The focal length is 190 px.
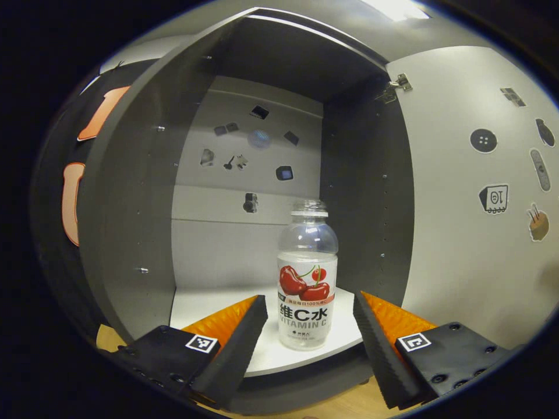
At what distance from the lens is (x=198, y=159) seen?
1.234 ft

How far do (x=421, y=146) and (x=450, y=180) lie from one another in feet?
0.268

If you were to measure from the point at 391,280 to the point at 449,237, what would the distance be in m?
0.139

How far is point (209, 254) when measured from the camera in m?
0.377

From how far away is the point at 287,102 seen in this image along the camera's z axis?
46.9cm

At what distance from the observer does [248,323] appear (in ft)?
0.331

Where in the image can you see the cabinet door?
(478, 262)

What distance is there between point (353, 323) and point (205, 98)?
62.7 centimetres

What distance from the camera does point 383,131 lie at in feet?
0.973

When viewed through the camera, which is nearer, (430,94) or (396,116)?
(430,94)

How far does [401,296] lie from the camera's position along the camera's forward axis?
22.8 centimetres

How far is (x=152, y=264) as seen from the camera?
0.199 m

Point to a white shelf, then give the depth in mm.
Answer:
(211, 308), 270 mm

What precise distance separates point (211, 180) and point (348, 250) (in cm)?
34.5

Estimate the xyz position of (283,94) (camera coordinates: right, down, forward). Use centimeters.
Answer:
(-0.4, -39.4, 46.4)

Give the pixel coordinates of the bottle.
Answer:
(307, 276)

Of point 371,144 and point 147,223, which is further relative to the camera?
point 371,144

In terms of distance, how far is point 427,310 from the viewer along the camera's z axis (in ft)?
0.561

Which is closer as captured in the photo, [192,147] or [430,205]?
[430,205]

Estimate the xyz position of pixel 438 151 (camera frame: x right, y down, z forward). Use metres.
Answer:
(0.226, -0.101, 0.185)
